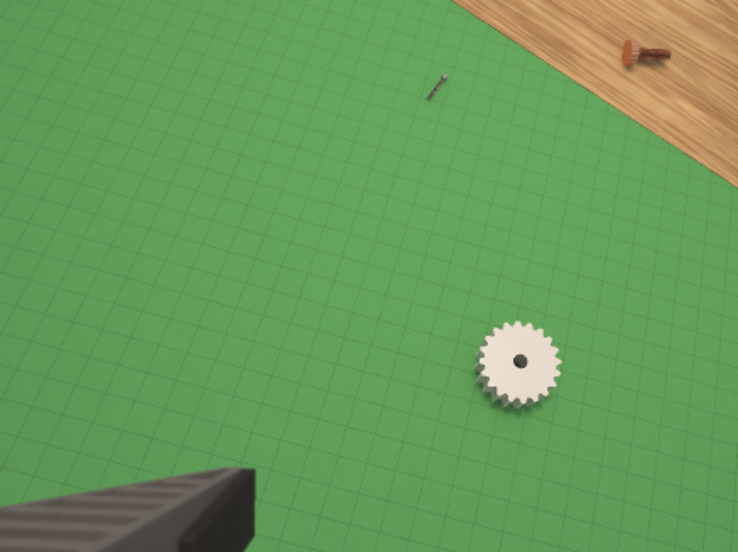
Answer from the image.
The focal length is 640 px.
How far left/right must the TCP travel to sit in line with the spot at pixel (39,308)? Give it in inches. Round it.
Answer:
Around 10 inches to the left.
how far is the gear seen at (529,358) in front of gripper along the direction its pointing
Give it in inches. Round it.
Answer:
Still 11 inches.
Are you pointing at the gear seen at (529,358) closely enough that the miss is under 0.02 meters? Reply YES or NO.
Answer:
NO.
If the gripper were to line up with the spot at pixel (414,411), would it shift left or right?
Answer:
From what I can see, left.
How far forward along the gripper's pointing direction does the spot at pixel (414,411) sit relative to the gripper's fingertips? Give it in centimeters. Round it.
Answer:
27 centimeters in the pointing direction.
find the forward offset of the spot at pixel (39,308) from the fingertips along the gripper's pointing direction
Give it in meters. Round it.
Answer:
The spot at pixel (39,308): 0.26 meters.
